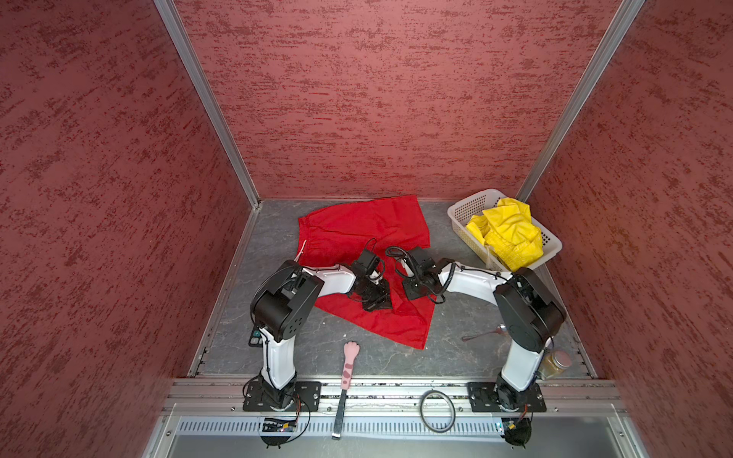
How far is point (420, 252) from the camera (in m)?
0.78
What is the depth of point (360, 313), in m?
0.88
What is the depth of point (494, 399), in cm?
74.6
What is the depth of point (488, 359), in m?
0.82
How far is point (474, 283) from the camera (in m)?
0.59
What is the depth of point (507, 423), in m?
0.74
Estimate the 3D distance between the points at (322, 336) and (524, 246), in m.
0.72
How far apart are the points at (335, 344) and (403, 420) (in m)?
0.27
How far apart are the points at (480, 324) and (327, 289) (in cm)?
55.2
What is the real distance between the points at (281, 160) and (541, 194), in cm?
106.6
